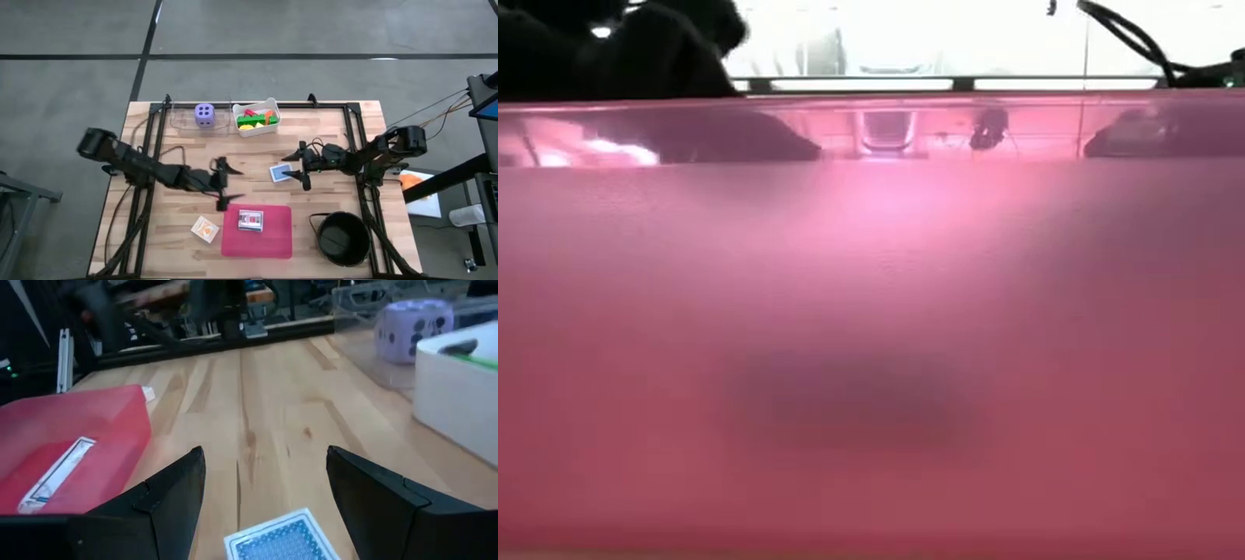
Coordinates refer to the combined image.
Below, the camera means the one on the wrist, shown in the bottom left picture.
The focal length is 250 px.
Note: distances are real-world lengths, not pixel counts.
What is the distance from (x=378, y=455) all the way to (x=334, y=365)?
0.233 metres

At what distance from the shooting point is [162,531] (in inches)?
2.52

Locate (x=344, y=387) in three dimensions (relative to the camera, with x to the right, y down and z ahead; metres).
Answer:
(0.142, -0.047, 0.373)

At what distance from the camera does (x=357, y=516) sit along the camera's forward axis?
8.4 centimetres

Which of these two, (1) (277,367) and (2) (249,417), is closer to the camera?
(2) (249,417)

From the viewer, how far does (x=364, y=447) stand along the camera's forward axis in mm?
262

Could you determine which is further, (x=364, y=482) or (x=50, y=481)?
(x=50, y=481)

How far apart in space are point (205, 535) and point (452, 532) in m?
0.183

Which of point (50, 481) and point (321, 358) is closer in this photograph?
point (50, 481)

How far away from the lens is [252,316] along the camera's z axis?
64.3 centimetres

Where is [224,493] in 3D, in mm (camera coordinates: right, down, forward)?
(-22, 68, 236)

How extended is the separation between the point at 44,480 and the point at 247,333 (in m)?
0.497

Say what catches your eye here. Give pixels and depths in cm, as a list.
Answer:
- purple die [412, 327]: 36.2 cm

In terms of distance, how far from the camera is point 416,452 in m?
0.245

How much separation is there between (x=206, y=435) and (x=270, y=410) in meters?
0.094

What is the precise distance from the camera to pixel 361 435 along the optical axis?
27.8 cm

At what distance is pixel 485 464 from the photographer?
222 mm

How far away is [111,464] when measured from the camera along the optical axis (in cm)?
22.9
